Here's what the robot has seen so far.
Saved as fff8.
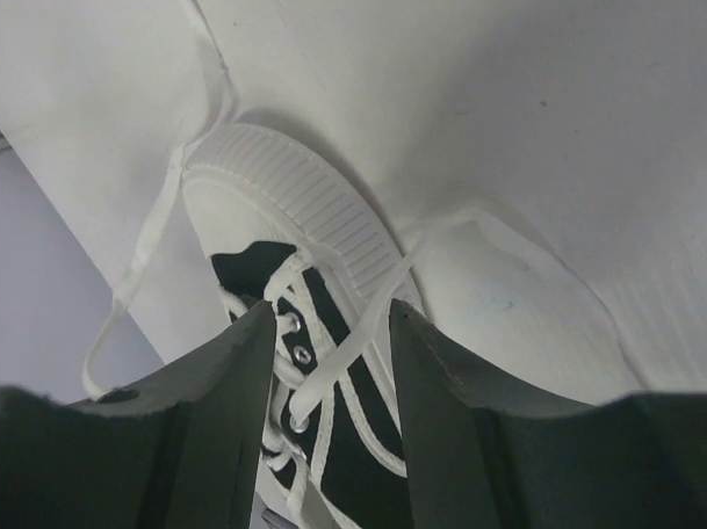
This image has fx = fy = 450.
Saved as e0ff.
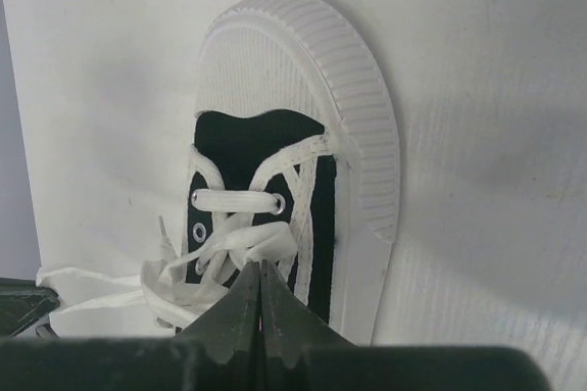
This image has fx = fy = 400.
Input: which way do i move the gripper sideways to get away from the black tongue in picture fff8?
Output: right
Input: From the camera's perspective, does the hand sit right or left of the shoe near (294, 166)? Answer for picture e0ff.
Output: left
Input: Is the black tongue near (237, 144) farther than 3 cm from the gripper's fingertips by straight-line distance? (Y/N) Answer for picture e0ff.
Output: Y.
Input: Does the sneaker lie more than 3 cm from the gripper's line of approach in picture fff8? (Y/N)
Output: N.
